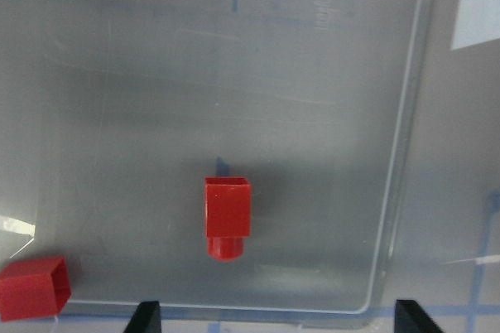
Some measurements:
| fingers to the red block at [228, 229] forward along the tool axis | 10.2 cm |
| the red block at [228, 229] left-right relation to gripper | Left |
